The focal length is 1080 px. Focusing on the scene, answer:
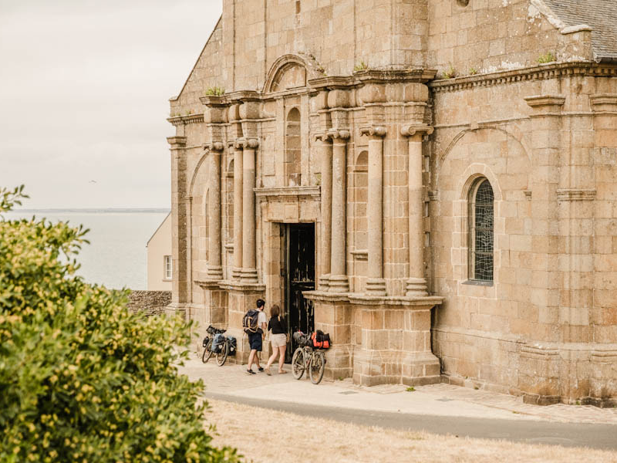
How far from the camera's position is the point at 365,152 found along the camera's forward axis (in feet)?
80.7

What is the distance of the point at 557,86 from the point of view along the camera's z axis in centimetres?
2031

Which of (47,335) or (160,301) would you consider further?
(160,301)

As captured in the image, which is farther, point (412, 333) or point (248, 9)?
point (248, 9)

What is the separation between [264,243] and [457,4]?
324 inches

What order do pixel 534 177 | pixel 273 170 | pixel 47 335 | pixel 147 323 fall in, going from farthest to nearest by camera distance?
pixel 273 170 > pixel 534 177 > pixel 147 323 > pixel 47 335

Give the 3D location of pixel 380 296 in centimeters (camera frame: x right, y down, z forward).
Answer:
(158, 142, 2355)

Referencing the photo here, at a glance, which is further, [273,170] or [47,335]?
[273,170]

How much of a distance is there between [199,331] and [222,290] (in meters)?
2.66

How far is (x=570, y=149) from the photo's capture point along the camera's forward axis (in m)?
20.3

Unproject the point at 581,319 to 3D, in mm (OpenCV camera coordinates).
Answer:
(5106, 1654, 20183)

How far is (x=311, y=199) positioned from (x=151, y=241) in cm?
3382

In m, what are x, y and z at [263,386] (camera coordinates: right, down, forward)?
(-1.01, 3.48, 24.11)

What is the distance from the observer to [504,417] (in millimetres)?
19508

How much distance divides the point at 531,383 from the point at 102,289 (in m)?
11.6

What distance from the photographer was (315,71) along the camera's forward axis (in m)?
25.9

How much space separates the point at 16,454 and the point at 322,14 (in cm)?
1851

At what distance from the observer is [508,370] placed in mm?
21665

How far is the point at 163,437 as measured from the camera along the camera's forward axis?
9778 mm

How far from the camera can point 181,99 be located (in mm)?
33773

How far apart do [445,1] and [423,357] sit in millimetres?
7747

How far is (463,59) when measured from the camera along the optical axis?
22.9 metres

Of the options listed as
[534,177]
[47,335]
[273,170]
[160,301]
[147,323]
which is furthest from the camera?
[160,301]
